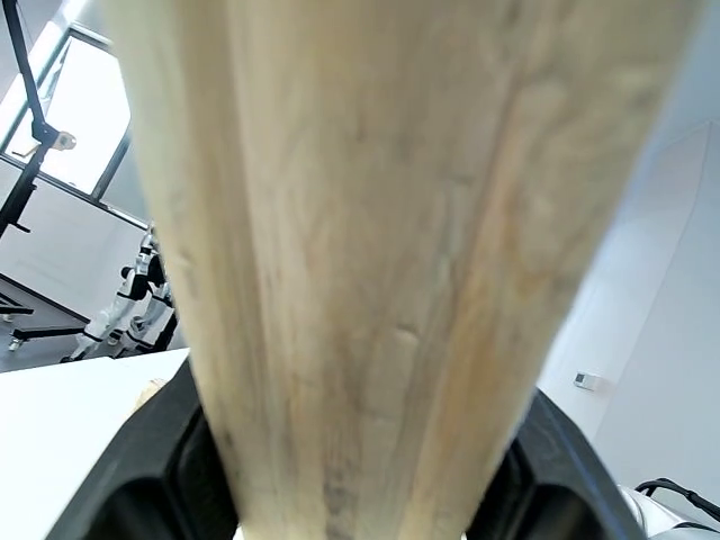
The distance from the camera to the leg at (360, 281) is 4.4 centimeters.
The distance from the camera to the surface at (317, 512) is 6.2 centimeters.
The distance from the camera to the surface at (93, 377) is 67.5 centimeters.
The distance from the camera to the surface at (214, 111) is 3.8 centimeters.
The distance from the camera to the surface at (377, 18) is 3.3 centimeters.
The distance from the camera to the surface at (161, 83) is 3.8 centimeters.
